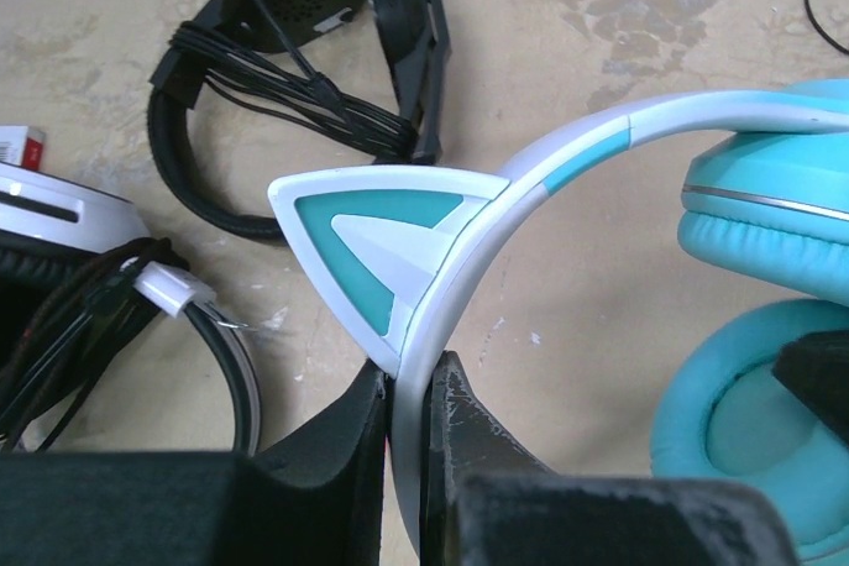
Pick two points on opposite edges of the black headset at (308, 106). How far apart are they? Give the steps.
Real size ≈ 16.7 cm
Opposite edges: (148, 106), (440, 106)
Apparent size = 440 - 148 = 292 px
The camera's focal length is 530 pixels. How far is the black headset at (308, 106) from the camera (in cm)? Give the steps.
Depth = focal length × real size / apparent size = 530 × 16.7 / 292 = 30.3 cm
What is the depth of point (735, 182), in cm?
13.2
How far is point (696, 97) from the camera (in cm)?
11.8
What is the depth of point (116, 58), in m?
0.355
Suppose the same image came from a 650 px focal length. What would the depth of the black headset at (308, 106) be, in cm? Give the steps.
Depth = focal length × real size / apparent size = 650 × 16.7 / 292 = 37.2 cm
